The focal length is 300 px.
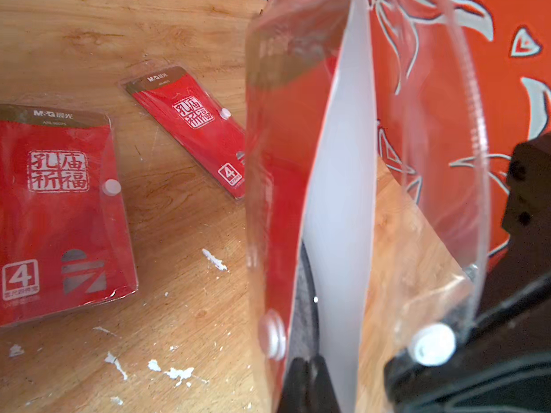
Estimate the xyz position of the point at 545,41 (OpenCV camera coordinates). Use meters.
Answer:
(0.389, -0.223, 0.388)

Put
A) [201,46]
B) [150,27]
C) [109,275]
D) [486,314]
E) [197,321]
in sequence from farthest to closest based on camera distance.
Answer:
[201,46]
[150,27]
[197,321]
[109,275]
[486,314]

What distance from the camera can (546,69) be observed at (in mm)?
396

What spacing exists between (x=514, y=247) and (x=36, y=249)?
10.79 inches

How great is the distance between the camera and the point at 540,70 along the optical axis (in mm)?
401

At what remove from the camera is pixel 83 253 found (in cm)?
23.5

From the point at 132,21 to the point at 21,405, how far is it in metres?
0.374

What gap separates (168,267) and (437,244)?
23.3 centimetres

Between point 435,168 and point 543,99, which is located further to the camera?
point 543,99

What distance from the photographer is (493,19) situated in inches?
16.52

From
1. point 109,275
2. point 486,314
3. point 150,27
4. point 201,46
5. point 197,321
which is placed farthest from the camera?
point 201,46

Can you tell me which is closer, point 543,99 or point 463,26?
point 543,99

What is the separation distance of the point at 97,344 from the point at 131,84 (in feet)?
0.794

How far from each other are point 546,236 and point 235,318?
0.241 meters

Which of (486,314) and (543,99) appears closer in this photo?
(486,314)

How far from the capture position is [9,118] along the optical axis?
257mm

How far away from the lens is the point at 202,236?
0.972 ft

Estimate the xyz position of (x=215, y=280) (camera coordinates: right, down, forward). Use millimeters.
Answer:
(-53, 64, 283)

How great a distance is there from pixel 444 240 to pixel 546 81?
19.97 inches

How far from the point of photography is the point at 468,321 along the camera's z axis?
77mm

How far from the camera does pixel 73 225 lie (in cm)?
24.1

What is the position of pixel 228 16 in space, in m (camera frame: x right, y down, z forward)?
(-0.074, -0.290, 0.494)

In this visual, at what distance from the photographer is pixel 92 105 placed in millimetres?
305
